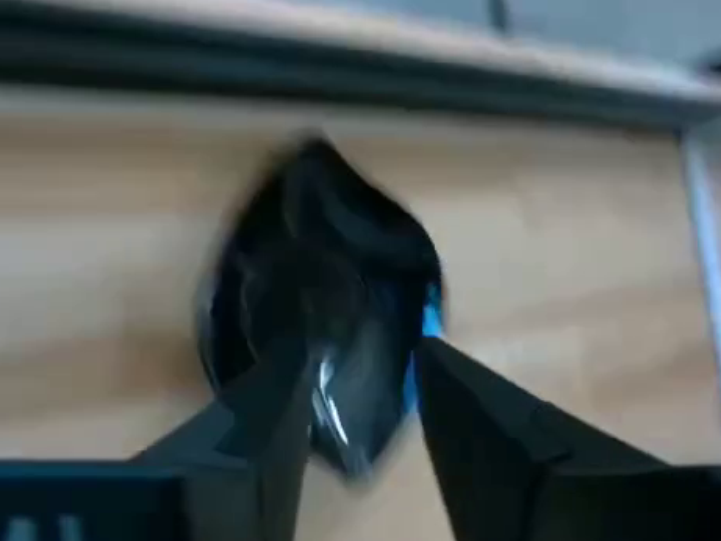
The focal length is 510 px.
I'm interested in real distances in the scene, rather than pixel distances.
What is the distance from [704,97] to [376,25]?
0.209 meters

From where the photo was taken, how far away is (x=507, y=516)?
0.068 metres

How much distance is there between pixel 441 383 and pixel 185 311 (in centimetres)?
9.5

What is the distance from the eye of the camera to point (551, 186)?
0.812 feet

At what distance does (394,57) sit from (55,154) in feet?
0.396

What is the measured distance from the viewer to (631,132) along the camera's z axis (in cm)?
28.6

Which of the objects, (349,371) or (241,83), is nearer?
(349,371)

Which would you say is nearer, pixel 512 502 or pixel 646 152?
pixel 512 502

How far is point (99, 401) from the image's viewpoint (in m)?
0.139

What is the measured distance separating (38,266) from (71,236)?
0.039 ft

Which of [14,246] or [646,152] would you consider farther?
[646,152]

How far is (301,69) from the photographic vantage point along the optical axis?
17.5 centimetres

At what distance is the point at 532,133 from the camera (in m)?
0.245

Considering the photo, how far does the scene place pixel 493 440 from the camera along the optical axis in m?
0.072

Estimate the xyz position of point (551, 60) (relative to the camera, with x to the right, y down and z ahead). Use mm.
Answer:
(84, -93, 230)

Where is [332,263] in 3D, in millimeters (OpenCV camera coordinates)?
(-8, -2, 146)

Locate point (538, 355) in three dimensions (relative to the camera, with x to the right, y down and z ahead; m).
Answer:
(0.079, 0.038, 0.232)

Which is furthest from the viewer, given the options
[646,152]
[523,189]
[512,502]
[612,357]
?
[646,152]

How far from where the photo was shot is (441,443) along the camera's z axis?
0.293 feet

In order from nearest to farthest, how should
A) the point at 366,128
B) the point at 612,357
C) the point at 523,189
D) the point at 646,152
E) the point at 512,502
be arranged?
the point at 512,502 → the point at 366,128 → the point at 523,189 → the point at 612,357 → the point at 646,152

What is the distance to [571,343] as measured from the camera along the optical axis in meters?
0.244

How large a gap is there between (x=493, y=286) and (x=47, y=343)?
0.554 ft

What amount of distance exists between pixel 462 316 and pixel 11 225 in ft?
0.530
